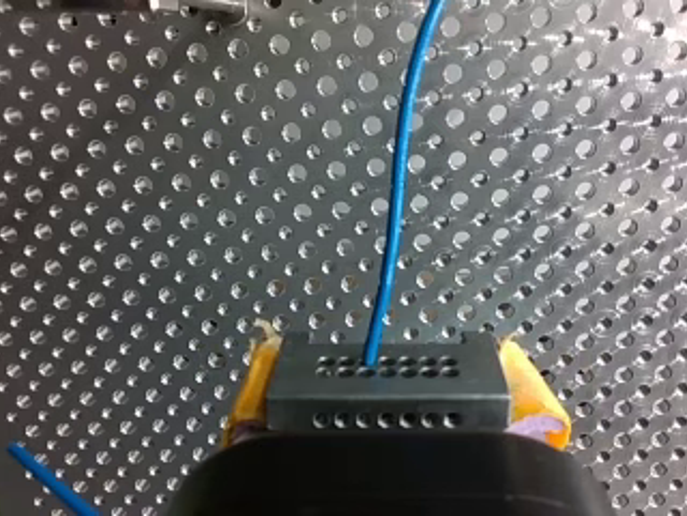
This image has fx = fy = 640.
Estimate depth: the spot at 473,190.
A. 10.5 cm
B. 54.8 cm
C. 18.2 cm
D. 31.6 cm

D

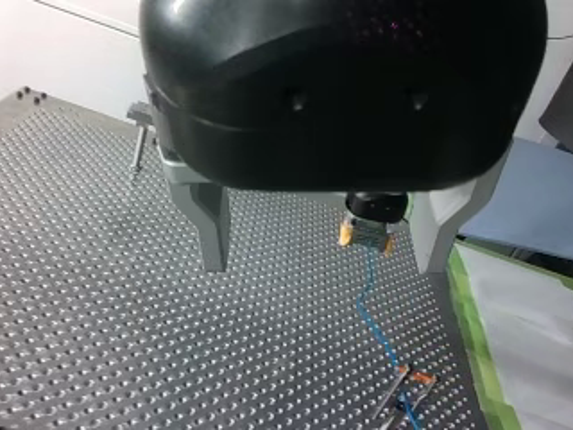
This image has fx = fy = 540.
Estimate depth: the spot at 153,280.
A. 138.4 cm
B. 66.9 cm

B

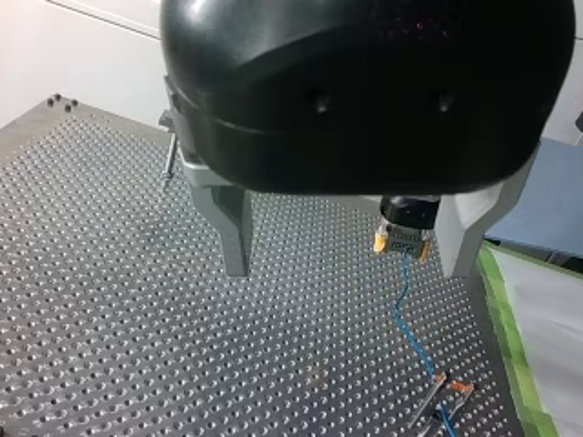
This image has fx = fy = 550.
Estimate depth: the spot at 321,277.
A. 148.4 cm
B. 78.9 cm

B

